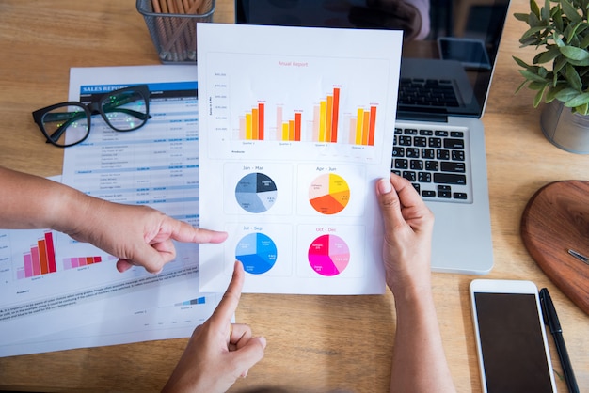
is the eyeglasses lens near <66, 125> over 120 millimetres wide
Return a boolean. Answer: False
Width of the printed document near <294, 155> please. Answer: 210 millimetres
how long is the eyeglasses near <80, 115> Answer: Probably 141 millimetres.
